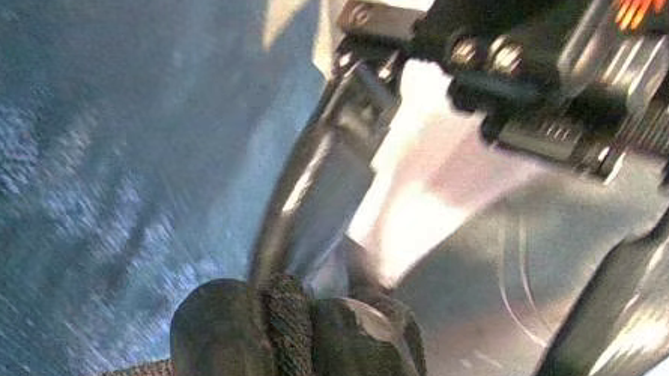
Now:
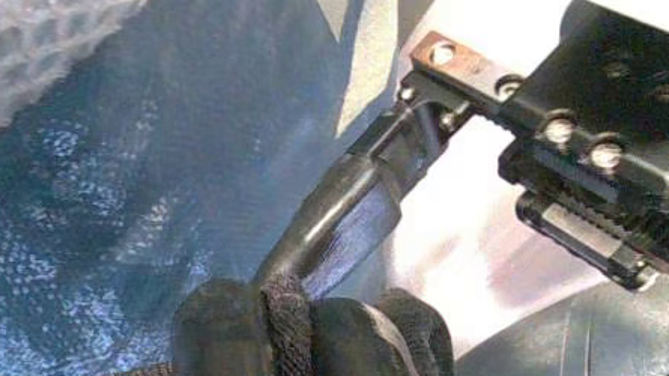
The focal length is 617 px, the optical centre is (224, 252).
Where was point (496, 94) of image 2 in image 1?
moved
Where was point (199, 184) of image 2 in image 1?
[117, 106]
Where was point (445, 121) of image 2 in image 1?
moved
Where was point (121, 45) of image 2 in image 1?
out of view
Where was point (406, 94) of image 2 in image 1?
moved
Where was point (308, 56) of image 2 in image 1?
out of view
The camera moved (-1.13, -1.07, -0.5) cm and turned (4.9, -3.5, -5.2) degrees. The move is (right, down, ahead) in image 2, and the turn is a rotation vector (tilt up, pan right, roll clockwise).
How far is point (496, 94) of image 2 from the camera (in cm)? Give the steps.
Same point in image 1: it moved, so can't triangulate
Depth by eye ≈ 13.9 cm
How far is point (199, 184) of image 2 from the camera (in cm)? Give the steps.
Same point in image 1: (117, 106)
Lens distortion: small
Without the rotation = (117, 106) rotated by (-4.9, 3.5, 5.2) degrees = (168, 154)
Parallax in x = 168 - 199 = -31 px
Pixels from centre = 168 - 224 = -56 px
Depth = (focal length · move right - pixels from centre · move ahead) / parallax = (617 · (-1.13) - (-56) · (-0.5)) / (-31) = (-697.21 - 28) / (-31) = -725.21 / (-31) = 23.4 cm
